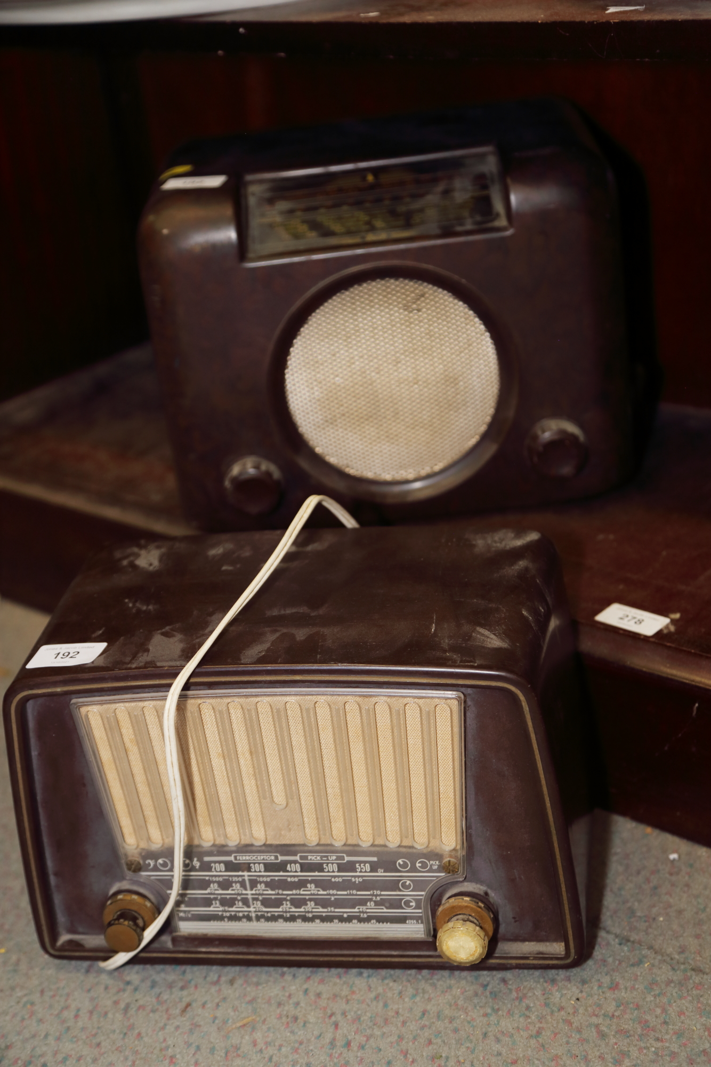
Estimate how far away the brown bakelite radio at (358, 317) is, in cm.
140.5
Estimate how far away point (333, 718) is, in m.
1.255
